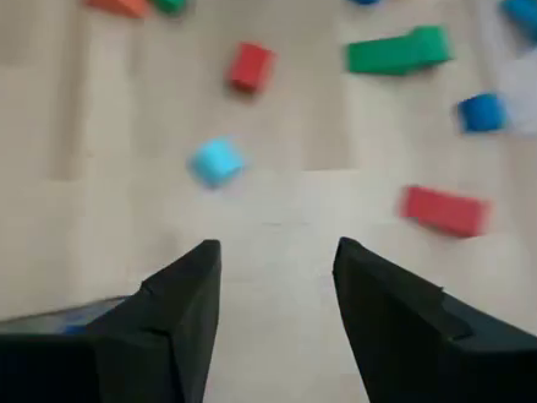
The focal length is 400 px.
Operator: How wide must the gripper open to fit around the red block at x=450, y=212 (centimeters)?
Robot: Maybe 3.2 centimeters.
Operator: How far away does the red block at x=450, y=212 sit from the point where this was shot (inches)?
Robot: I'd say 13.0 inches.
